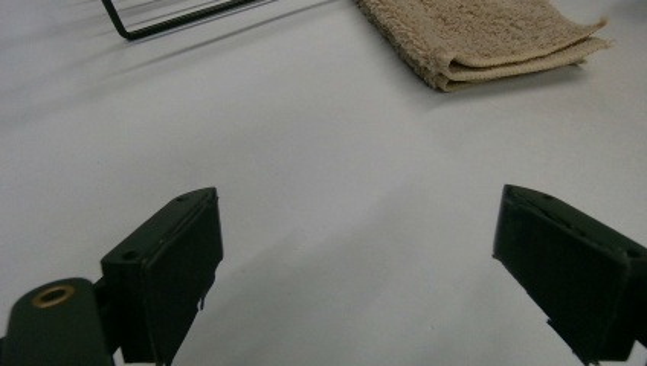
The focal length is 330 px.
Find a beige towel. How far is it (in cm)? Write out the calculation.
Pixel: (467, 41)
Edge pixels: (394, 45), (608, 45)
Size in pixels = 608 − 394 = 214 px
Physical size ≈ 13.3 cm
Depth = focal length × physical size / size in pixels = 330 × 13.3 / 214 = 20.5 cm
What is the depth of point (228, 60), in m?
0.19
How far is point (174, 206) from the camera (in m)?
0.08
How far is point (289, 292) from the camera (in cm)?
12.3
